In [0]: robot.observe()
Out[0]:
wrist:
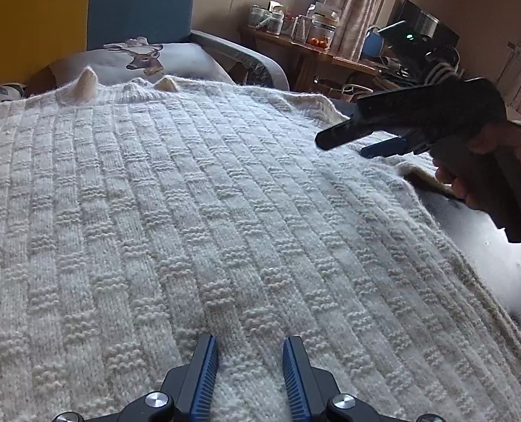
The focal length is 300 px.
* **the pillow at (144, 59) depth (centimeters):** 72.4
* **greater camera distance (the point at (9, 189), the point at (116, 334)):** point at (9, 189)
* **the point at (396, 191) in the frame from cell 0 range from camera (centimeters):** 26.0
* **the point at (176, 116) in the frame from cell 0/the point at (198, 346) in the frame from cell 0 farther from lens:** point at (176, 116) in the frame from cell 0
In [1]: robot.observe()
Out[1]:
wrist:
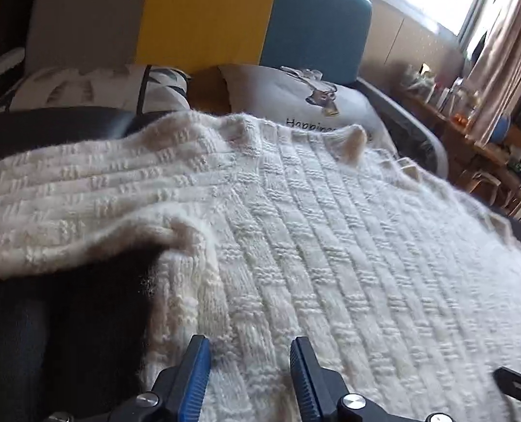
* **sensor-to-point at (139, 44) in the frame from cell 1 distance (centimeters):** 74.1
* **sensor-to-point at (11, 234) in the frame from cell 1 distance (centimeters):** 11.8
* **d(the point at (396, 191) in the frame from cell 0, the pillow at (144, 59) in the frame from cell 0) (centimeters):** 76.5
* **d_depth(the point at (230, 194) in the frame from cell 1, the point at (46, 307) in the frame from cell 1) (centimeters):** 8.9
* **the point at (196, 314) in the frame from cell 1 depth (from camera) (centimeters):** 11.1
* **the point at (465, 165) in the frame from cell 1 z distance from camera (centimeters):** 121.1
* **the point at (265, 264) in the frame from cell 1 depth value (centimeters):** 15.7
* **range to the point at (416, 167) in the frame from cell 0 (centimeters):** 31.0
